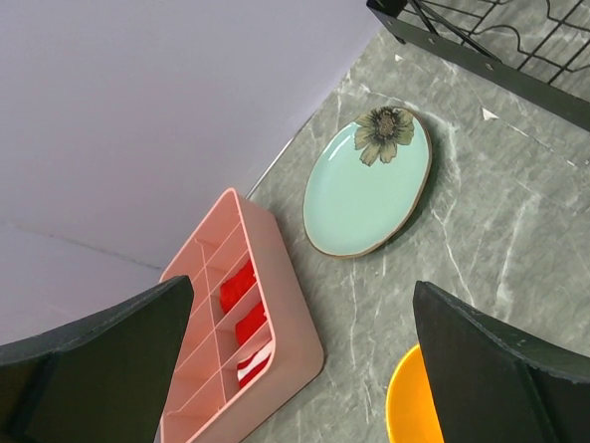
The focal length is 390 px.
Question: To push the orange bowl at pixel (414, 432) out of the shot without it ever being centred, should the camera turn left or right?
Answer: left

Question: Is the orange bowl at pixel (414, 432) neither left of the centre nor in the exact middle of the photo?
Answer: yes

